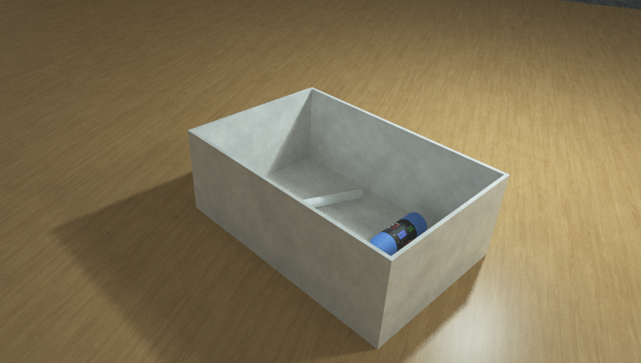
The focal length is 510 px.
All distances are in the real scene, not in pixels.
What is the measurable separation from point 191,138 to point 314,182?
0.38 metres

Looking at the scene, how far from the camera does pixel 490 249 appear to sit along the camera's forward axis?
121.7 cm

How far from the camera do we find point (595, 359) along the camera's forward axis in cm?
96.1

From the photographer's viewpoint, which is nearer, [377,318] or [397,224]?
[377,318]

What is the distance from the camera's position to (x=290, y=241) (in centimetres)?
103.9

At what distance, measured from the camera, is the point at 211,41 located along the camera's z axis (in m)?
2.38

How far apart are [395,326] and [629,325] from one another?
485mm

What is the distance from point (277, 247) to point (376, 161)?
0.40m

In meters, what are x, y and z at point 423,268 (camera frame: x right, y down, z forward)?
(0.192, 0.161, 0.953)

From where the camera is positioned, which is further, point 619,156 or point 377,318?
point 619,156

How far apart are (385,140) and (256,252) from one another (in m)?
0.43

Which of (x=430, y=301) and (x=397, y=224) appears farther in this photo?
(x=397, y=224)

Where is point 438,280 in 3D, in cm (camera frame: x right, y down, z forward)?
(24.1, 20.2, 104.2)

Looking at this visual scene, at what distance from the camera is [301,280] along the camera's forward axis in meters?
1.06

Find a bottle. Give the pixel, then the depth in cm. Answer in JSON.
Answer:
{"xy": [400, 234], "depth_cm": 115.6}

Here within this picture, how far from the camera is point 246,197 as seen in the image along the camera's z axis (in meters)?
1.10

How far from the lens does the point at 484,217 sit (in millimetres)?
1082

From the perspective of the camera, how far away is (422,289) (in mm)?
994
